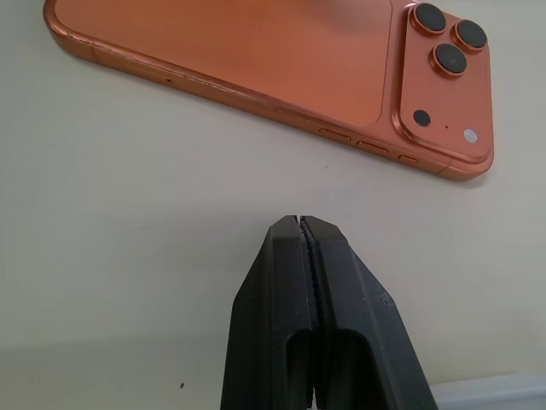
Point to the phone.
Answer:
(257, 50)

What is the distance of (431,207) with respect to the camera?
0.393 feet

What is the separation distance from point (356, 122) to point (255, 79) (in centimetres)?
3.7

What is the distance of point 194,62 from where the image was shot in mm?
104

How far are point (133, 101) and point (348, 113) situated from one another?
69mm

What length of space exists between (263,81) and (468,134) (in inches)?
3.09

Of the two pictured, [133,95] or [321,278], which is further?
[133,95]

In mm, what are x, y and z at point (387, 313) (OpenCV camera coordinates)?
(22, 20, 62)

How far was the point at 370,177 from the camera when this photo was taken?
117 mm

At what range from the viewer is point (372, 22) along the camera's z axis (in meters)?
0.130

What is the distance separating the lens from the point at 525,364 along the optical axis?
0.106 m

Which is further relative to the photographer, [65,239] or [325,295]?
[65,239]

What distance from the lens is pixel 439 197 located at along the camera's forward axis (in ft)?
0.400

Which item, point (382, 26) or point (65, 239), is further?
point (382, 26)

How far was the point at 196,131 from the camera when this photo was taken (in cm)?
10.5

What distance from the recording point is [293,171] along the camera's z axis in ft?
0.362

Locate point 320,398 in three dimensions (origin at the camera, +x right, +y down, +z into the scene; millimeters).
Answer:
(10, 36, 62)

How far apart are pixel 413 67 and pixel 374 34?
0.020 metres
